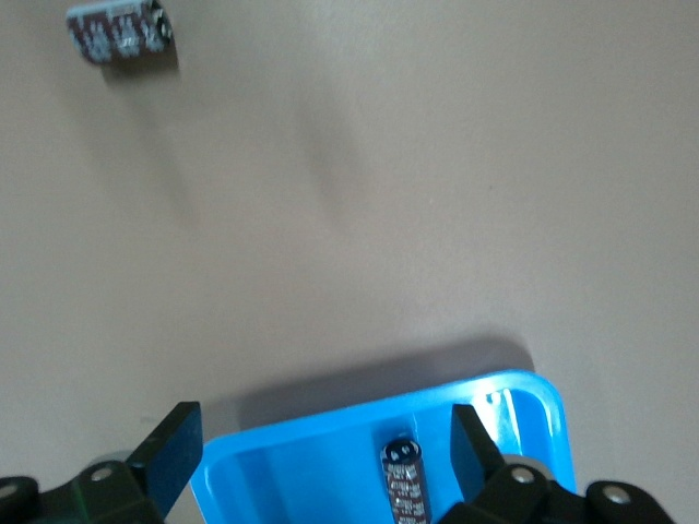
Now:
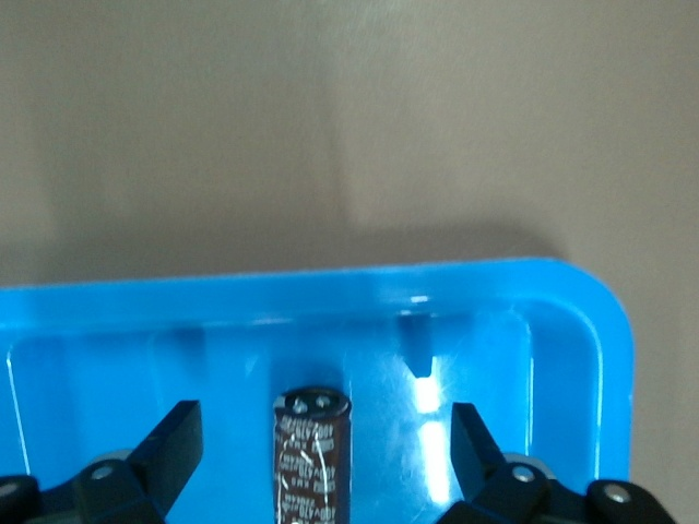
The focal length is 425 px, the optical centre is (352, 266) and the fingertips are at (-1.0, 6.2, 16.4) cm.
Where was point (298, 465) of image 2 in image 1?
[400, 486]
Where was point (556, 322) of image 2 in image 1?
[522, 398]
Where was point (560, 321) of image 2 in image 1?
[524, 397]
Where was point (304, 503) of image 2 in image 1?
[406, 503]
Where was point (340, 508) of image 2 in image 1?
[425, 502]
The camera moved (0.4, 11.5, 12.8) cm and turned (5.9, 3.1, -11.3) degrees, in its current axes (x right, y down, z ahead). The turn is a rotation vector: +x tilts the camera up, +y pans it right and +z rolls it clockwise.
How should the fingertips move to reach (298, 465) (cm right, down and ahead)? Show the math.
Same point in image 1: (400, 486)
Lens distortion: small
Corrected for the turn = (400, 486) rotated by (-5.9, -3.1, 11.3) degrees = (328, 547)
Disparity in y = 547 - 465 = 82 px
Pixels from centre = 547 - 266 = 281 px
Depth = (focal length * move down - pixels from centre * move ahead) / disparity = (425 * 11.5 - 281 * 12.8) / 82 = (4887.5 - 3596.8) / 82 = 1290.7 / 82 = 15.7 cm
Right of the camera = (x - centre x) * depth / focal length = (298 - 352) * 15.7 / 425 = -2.0 cm
Down from the camera = (y - centre y) * depth / focal length = (465 - 266) * 15.7 / 425 = 7.4 cm
Offset = (right, down, depth) - fingertips = (-2.0, 7.4, 15.7) - (-1.0, 6.2, 16.4) = (-1.0, 1.2, -0.7) cm
Would closing now pinch that exact spot? maybe
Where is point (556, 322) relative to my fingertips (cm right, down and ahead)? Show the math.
Same point in image 1: (522, 398)
Lens distortion: small
Corrected for the turn = (522, 398) rotated by (-5.9, -3.1, 11.3) degrees = (469, 474)
Disparity in y = 474 - 322 = 152 px
Pixels from centre = 474 - 266 = 208 px
Depth = (focal length * move down - pixels from centre * move ahead) / disparity = (425 * 11.5 - 208 * 12.8) / 152 = (4887.5 - 2662.4) / 152 = 2225.1 / 152 = 14.6 cm
Right of the camera = (x - centre x) * depth / focal length = (556 - 352) * 14.6 / 425 = 7.0 cm
Down from the camera = (y - centre y) * depth / focal length = (322 - 266) * 14.6 / 425 = 1.9 cm
Offset = (right, down, depth) - fingertips = (7.0, 1.9, 14.6) - (-1.0, 6.2, 16.4) = (8.0, -4.3, -1.8) cm
Would closing now pinch that exact spot? no
